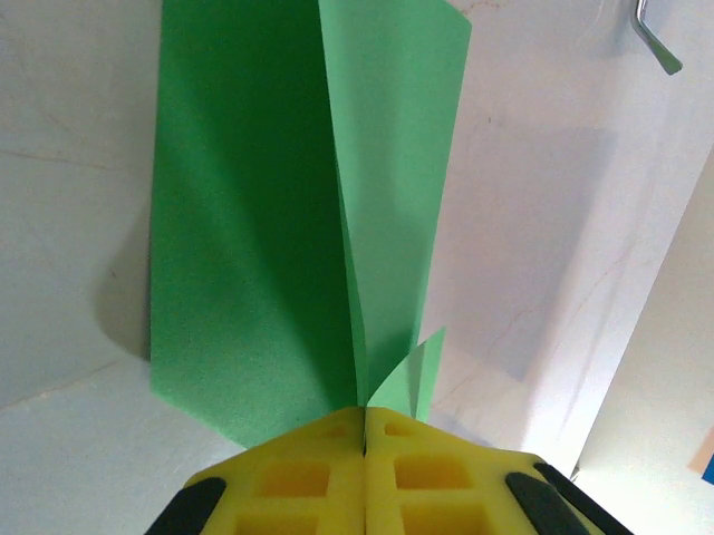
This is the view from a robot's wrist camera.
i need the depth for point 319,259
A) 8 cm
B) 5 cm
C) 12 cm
C
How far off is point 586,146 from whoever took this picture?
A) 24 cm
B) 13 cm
A
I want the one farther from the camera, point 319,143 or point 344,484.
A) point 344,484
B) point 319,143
B
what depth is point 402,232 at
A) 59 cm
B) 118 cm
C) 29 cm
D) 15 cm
D
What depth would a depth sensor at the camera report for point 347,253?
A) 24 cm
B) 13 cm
B
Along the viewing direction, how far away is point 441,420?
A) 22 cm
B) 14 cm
A
